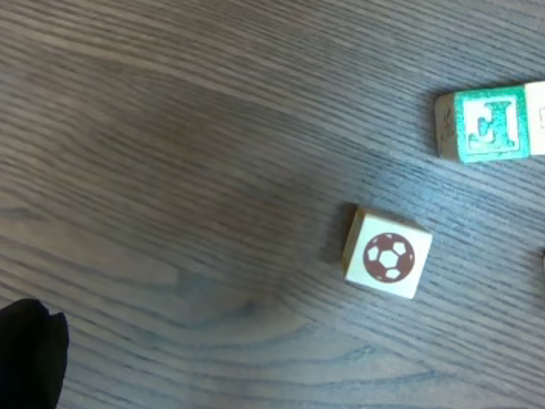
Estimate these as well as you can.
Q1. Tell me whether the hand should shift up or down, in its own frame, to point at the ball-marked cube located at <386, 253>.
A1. Down

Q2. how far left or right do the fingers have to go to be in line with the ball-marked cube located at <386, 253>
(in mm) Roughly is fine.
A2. Right 40 millimeters

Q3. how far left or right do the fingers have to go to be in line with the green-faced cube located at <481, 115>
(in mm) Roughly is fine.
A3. Right 79 millimeters

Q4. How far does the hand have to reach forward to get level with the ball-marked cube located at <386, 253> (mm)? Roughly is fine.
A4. 100 millimeters

